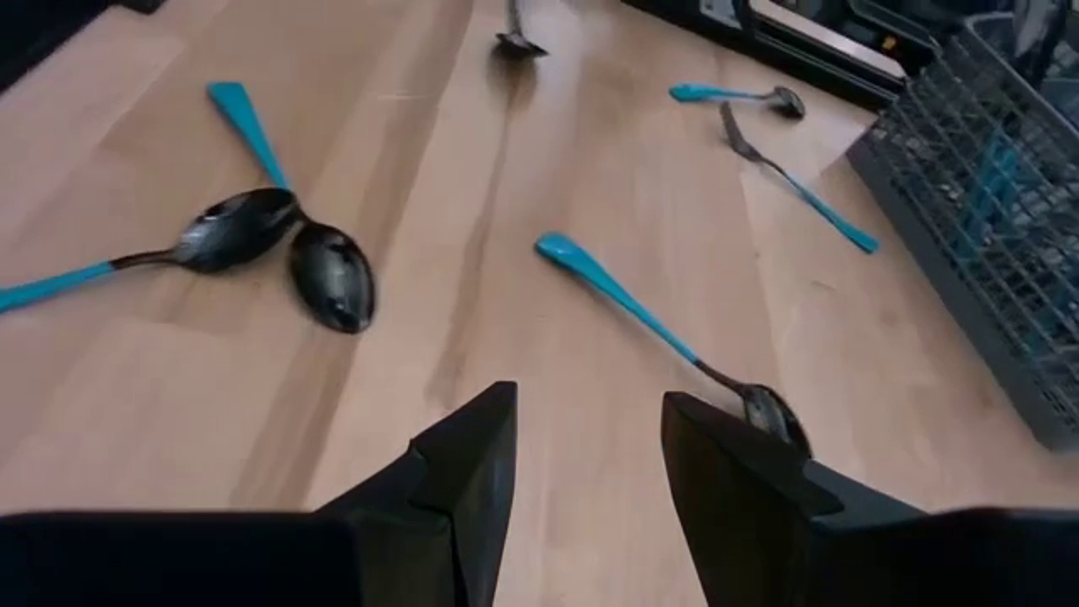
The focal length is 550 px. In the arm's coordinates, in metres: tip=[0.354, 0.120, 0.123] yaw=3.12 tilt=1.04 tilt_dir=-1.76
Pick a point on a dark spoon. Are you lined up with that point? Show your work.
Dark spoon: at (331, 272)
Spot straight below the gripper: (473, 554)
Error right in the picture ~ -0.076 m
Error up in the picture ~ 0.105 m
Picture right, in the arm's axes = (cos(yaw), sin(yaw)) = (cos(3.12), sin(3.12)) = (-1.000, 0.022)
Picture up, in the arm's axes = (-sin(yaw), cos(yaw)) = (-0.022, -1.000)
Move = error right * picture right + error up * picture up = -0.076 * (-1.000, 0.022) + 0.105 * (-0.022, -1.000) = (0.074, -0.107) m
Goal = tip + move = (0.354, 0.120) + (0.074, -0.107) = (0.428, 0.013) m
Length of the move = sqrt(0.074**2 + (-0.107)**2) = 0.130 m
Lined up (within 0.02 m)? 0.130 >= 0.02, so no
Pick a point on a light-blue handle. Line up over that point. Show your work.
Light-blue handle: at (557, 247)
Spot straight below the gripper: (473, 554)
Error right in the picture ~ 0.032 m
Error up in the picture ~ 0.161 m
Picture right, in the arm's axes = (cos(yaw), sin(yaw)) = (cos(3.12), sin(3.12)) = (-1.000, 0.022)
Picture up, in the arm's axes = (-sin(yaw), cos(yaw)) = (-0.022, -1.000)
Move = error right * picture right + error up * picture up = 0.032 * (-1.000, 0.022) + 0.161 * (-0.022, -1.000) = (-0.036, -0.160) m
Goal = tip + move = (0.354, 0.120) + (-0.036, -0.160) = (0.318, -0.040) m
Length of the move = sqrt((-0.036)**2 + (-0.160)**2) = 0.164 m
Lined up already (within 0.02 m)? 0.164 >= 0.02, so no
